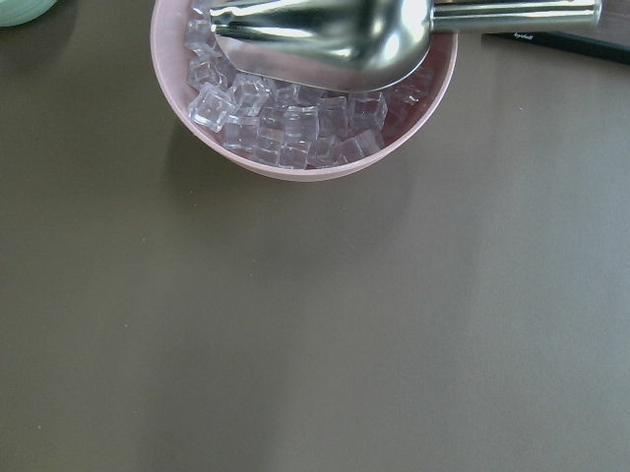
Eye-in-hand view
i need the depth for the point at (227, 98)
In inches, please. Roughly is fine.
13

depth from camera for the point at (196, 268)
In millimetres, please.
360

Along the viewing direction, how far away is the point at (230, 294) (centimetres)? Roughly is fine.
36

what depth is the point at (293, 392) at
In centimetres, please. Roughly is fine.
34

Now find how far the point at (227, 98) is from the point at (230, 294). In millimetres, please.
147

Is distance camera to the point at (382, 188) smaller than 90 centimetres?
Yep.

